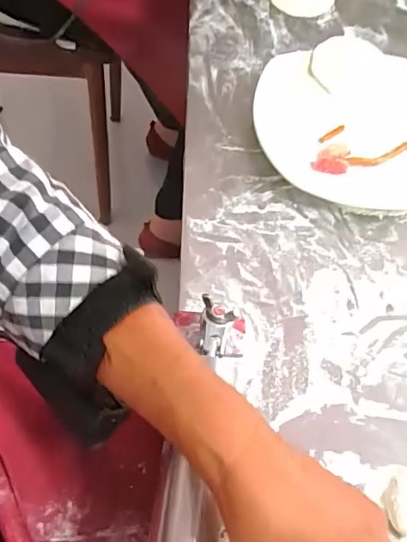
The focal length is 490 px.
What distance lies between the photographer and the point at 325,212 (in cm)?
41.0

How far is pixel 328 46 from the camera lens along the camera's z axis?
0.497 m

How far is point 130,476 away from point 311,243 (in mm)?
224

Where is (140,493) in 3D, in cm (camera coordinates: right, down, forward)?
(-4.7, 16.5, 33.7)

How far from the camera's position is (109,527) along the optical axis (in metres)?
0.324

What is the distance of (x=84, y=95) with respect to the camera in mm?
873

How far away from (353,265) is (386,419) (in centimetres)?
12.2

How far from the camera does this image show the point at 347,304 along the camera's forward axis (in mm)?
361

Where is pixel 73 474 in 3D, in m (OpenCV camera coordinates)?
(-0.093, 0.145, 0.323)

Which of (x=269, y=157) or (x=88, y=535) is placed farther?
(x=269, y=157)

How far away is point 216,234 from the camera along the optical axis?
38.9 centimetres

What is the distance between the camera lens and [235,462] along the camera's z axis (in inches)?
7.44

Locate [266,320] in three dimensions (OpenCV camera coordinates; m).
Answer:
(0.044, 0.037, 0.347)

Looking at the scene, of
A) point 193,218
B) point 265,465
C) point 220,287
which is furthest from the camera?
point 193,218

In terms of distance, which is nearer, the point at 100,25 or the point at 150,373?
the point at 150,373

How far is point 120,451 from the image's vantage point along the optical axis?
338mm

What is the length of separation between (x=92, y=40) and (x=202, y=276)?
566mm

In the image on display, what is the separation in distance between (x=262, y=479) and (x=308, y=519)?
0.025m

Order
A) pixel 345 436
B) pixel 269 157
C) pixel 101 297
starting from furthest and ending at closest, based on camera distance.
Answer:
pixel 269 157
pixel 345 436
pixel 101 297

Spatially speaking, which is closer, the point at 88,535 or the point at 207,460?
the point at 207,460

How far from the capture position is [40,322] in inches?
8.70

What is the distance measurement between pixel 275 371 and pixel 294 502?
13.8cm

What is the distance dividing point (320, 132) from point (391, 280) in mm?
148
